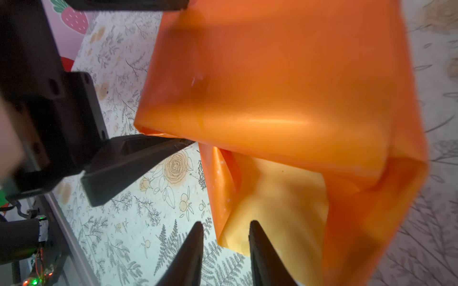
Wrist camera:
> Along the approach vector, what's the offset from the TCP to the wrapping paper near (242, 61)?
About 0.023 meters along the axis.
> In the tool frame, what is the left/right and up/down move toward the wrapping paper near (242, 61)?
The gripper should go 0.007 meters to the right and 0.085 meters up.
